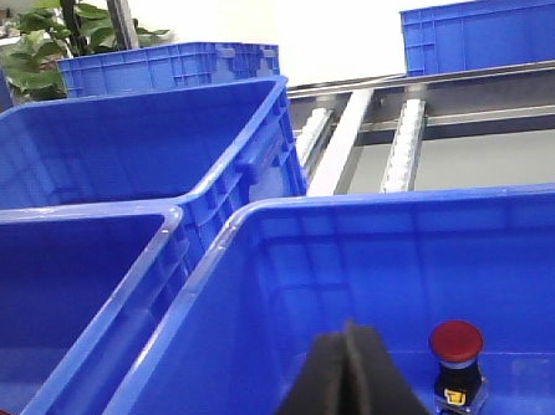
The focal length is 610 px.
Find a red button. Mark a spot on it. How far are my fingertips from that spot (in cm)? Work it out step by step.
Where the fingertips would meet: pixel (345, 376), depth ≈ 11.7 cm
Red button: pixel (454, 342), depth ≈ 43.9 cm
Forward = object depth − fingertip depth = 43.9 − 11.7 = 32.2 cm
Right of the fingertips ≈ 8.0 cm
Down from the fingertips ≈ 6.3 cm
Straight-line distance = √(forward² + right² + down²) = √(32.2² + 8.0² + 6.3²) = 33.8 cm
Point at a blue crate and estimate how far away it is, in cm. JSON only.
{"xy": [551, 24], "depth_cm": 130.7}
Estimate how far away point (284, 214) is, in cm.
48.6
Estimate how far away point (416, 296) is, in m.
0.50
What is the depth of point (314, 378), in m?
0.09
